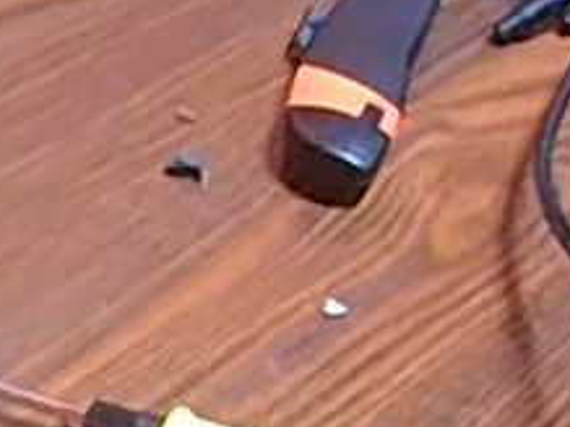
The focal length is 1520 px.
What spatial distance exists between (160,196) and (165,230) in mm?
17

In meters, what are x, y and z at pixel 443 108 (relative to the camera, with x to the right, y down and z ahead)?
(0.055, -0.037, 0.536)

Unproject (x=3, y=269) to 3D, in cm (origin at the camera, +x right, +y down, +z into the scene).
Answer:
(-8.9, 1.8, 47.6)

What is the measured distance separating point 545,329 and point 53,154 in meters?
0.17

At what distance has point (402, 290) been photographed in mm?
472

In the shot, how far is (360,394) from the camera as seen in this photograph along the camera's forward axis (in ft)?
1.47

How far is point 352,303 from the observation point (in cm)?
46.9

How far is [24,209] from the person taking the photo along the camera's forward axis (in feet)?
1.62

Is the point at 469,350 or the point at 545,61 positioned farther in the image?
the point at 545,61

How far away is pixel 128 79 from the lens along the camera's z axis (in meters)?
0.54

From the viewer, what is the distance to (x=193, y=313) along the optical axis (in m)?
0.47

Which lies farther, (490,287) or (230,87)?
(230,87)

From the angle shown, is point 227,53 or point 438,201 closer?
point 438,201

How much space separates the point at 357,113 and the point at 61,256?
0.11 m

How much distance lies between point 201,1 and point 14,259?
0.14m

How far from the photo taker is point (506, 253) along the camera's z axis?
490mm

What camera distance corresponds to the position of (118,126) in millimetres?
528

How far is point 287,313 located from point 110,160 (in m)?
0.09

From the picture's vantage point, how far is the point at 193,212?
0.49 m

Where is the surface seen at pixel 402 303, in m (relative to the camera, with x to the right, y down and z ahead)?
(0.036, 0.028, 0.469)

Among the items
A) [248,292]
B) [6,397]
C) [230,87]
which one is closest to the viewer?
[6,397]

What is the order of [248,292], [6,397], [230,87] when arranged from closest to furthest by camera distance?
[6,397] < [248,292] < [230,87]
